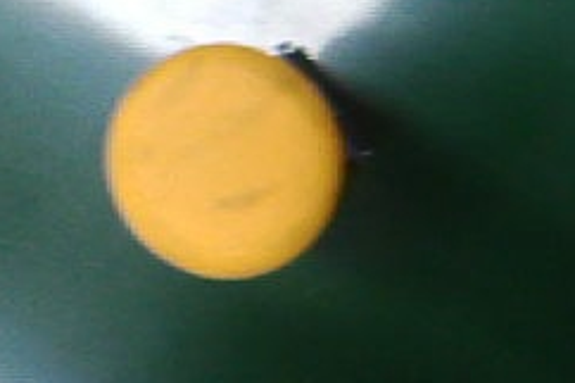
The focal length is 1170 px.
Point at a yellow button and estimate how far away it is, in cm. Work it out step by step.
Pixel: (224, 143)
Edges: (105, 161), (343, 161)
Apparent size = 343 − 105 = 238 px
True size ≈ 3.2 cm
Depth = focal length × true size / apparent size = 1170 × 3.2 / 238 = 15.7 cm
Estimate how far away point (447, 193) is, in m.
0.253
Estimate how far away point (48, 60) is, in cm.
26.0
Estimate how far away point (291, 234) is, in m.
0.147
